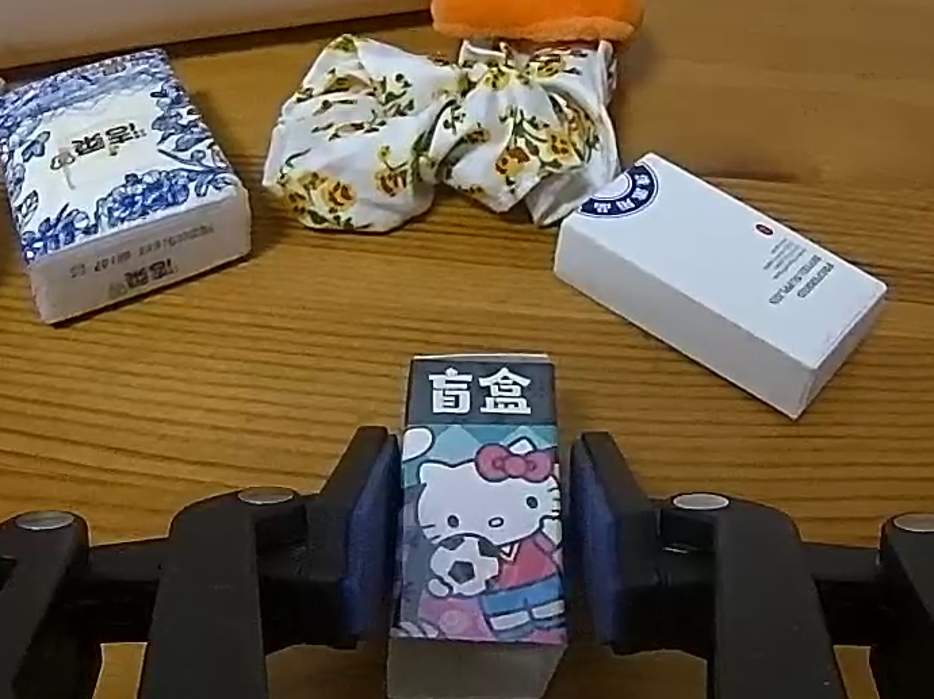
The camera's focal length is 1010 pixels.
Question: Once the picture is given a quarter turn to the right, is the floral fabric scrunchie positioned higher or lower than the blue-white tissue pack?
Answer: lower

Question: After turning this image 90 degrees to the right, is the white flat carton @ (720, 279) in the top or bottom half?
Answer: bottom

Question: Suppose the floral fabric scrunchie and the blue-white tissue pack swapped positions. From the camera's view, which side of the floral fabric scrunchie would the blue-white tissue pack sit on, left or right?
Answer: right

